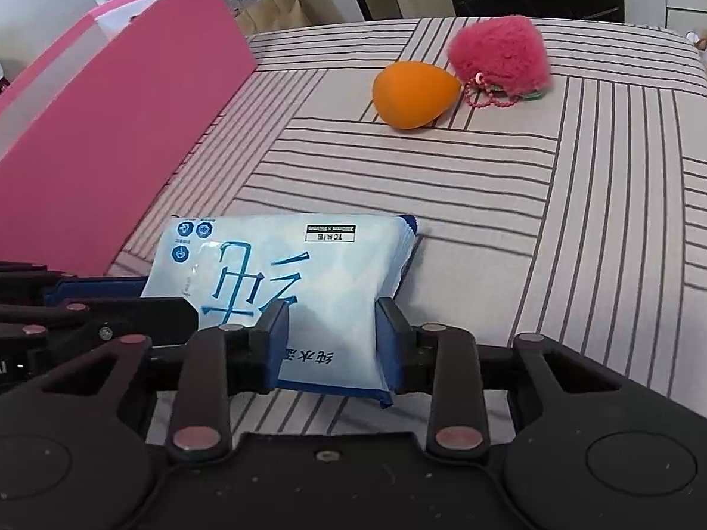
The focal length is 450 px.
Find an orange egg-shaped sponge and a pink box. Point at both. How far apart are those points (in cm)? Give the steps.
Orange egg-shaped sponge: pixel (413, 93), depth ≈ 24.4 cm
Pink box: pixel (52, 180), depth ≈ 24.0 cm
Difference in the image plane ≈ 22.6 cm
Depth difference = 24.4 - 24.0 = 0.4 cm
Distance = √(difference in the image plane² + depth difference²) = √(22.6² + 0.4²) = 22.6 cm
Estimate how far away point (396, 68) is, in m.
0.25
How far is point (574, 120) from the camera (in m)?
0.22
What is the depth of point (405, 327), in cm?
11.4
